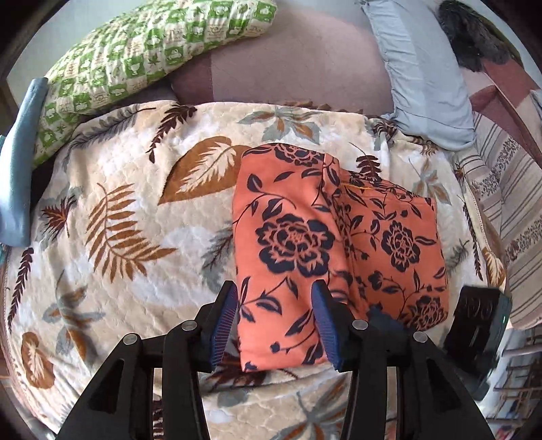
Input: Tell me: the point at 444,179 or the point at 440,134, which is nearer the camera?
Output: the point at 440,134
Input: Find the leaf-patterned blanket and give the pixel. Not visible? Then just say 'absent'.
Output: 119,220
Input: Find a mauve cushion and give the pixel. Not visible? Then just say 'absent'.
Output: 288,64
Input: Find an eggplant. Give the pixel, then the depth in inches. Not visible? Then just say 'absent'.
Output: absent
